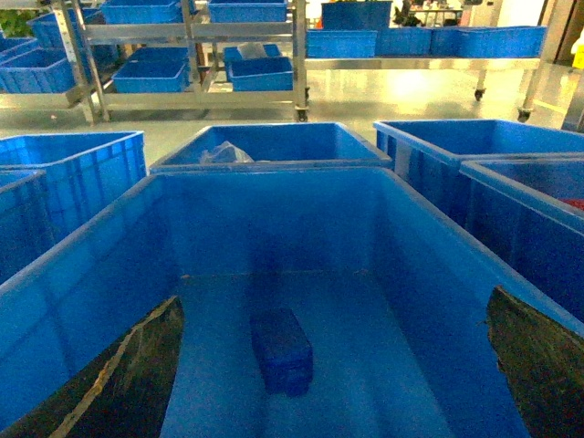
the small dark-blue rectangular plastic block width (real) (cm): 5.4
est. length of the small dark-blue rectangular plastic block (cm): 8.5
est. distance the big blue plastic bin to the small dark-blue rectangular plastic block (cm): 18.2
